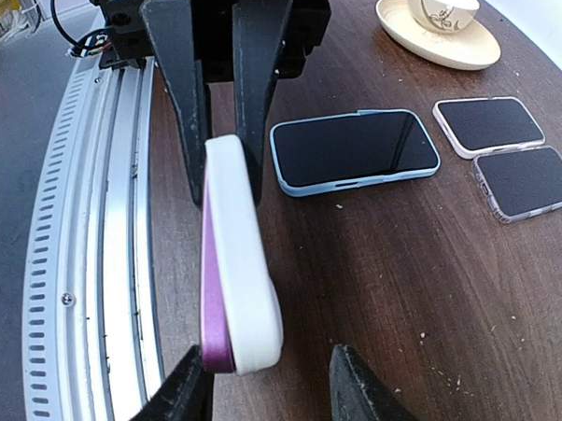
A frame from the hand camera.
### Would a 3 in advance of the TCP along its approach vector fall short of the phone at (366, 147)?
yes

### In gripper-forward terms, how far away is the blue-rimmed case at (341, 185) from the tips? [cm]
17.5 cm

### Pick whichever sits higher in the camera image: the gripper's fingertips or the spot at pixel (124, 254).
the spot at pixel (124, 254)

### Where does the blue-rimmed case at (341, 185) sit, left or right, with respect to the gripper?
right

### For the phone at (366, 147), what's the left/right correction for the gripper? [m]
right by 0.085 m

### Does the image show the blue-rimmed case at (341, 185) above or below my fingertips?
above

